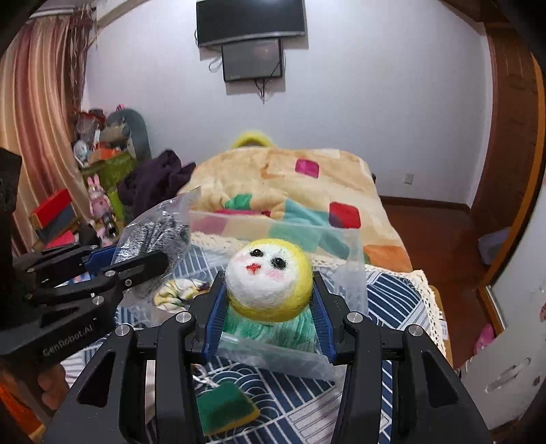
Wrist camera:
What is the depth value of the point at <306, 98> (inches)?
Around 47.4 in.
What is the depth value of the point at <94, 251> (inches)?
Around 4.9 in.
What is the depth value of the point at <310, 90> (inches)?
Around 45.9 in.
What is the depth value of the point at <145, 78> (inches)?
Around 45.6 in.
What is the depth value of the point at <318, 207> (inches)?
Around 21.5 in.
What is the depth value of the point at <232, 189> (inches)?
Around 26.0 in.
